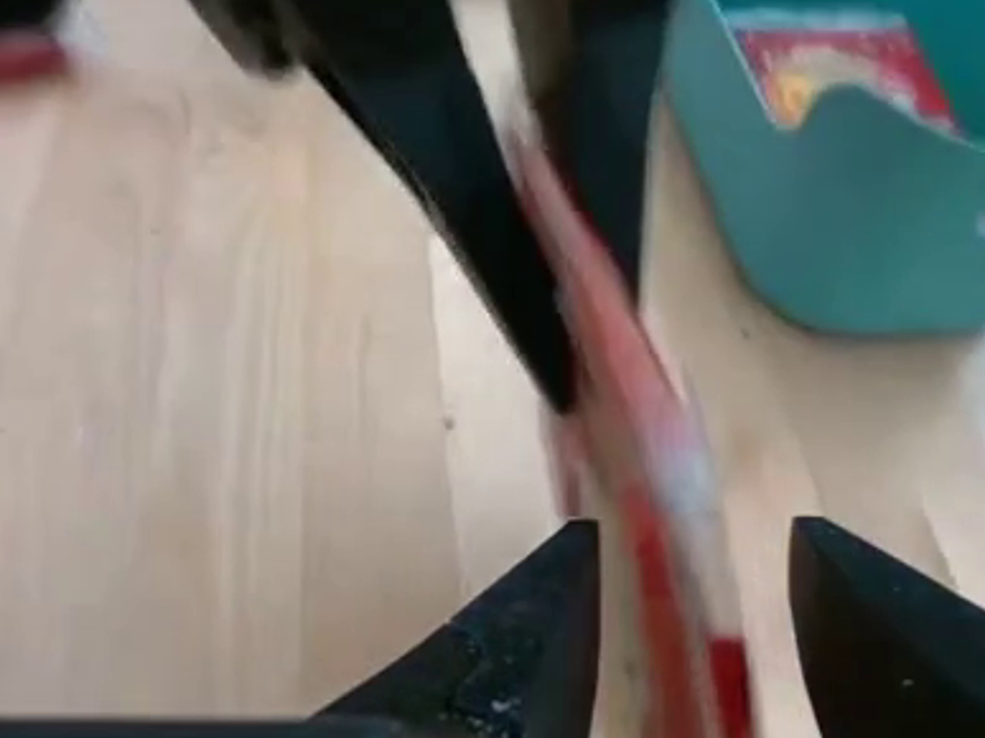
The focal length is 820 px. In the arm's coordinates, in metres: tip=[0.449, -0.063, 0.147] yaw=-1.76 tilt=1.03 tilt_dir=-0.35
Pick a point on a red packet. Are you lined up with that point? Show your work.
Red packet: at (673, 683)
Where the gripper would land if lowered straight down: (692, 548)
Offset right in the picture ≈ -0.001 m
Offset up in the picture ≈ -0.015 m
Picture right, in the arm's axes = (cos(yaw), sin(yaw)) = (cos(-1.76), sin(-1.76)) = (-0.188, -0.982)
Picture up, in the arm's axes = (-sin(yaw), cos(yaw)) = (0.982, -0.188)
Move = offset right × picture right + offset up × picture up = -0.001 × (-0.188, -0.982) + (-0.015) × (0.982, -0.188) = (-0.015, 0.004) m
New position = tip + move = (0.449, -0.063) + (-0.015, 0.004) = (0.434, -0.059) m
Distance to move = √((-0.015)² + 0.004²) = 0.016 m
Lined up (within 0.02 m)? 0.016 < 0.02, so yes
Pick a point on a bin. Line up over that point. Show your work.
Bin: at (853, 197)
Where the gripper would land if lowered straight down: (692, 548)
Offset right in the picture ≈ 0.100 m
Offset up in the picture ≈ 0.193 m
Picture right, in the arm's axes = (cos(yaw), sin(yaw)) = (cos(-1.76), sin(-1.76)) = (-0.188, -0.982)
Picture up, in the arm's axes = (-sin(yaw), cos(yaw)) = (0.982, -0.188)
Move = offset right × picture right + offset up × picture up = 0.100 × (-0.188, -0.982) + 0.193 × (0.982, -0.188) = (0.171, -0.134) m
New position = tip + move = (0.449, -0.063) + (0.171, -0.134) = (0.620, -0.197) m
Distance to move = √(0.171² + (-0.134)²) = 0.217 m
Lined up to begin with (within 0.02 m)? 0.217 ≥ 0.02, so no
